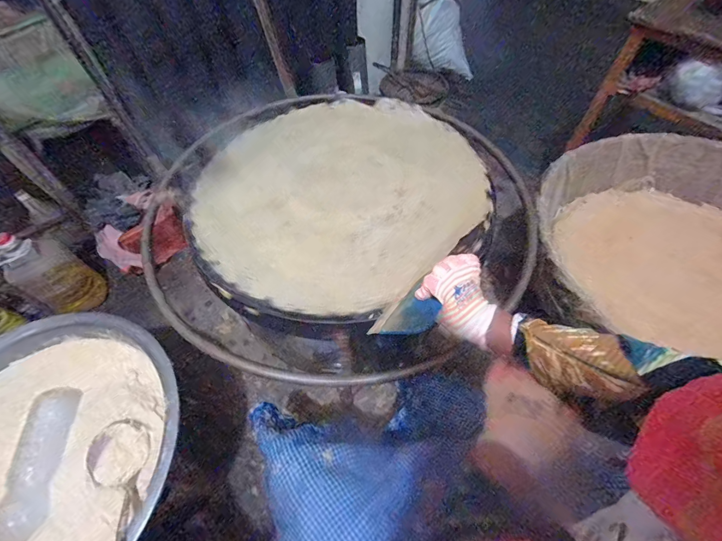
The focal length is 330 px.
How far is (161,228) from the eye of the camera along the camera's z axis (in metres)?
0.680

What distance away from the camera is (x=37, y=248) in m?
0.966

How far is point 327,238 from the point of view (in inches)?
25.03

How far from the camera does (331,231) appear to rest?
0.646 meters

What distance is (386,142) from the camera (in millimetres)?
800

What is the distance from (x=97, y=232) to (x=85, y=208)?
117mm

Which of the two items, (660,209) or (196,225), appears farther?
(660,209)

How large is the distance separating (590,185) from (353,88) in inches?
35.87

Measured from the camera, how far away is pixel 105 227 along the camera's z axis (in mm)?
1064

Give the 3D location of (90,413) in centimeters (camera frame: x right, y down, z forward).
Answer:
(-53.7, 28.3, 65.6)

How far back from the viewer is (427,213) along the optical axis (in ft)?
2.184

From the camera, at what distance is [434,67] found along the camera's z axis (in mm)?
1773

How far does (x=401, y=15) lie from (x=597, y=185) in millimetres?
1111

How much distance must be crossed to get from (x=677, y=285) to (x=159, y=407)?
48.15 inches

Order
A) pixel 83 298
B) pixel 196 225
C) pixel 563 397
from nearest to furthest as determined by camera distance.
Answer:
pixel 563 397
pixel 196 225
pixel 83 298

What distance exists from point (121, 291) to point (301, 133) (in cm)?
87.0

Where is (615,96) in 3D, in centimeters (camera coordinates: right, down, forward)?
(82.2, -56.5, 108.9)

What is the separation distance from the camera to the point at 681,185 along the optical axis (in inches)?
35.77

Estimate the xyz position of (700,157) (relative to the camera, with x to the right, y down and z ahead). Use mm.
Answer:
(887, -298, 888)

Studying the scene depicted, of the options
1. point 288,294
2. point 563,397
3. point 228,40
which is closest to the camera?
point 563,397

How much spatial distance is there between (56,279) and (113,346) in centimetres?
51.4
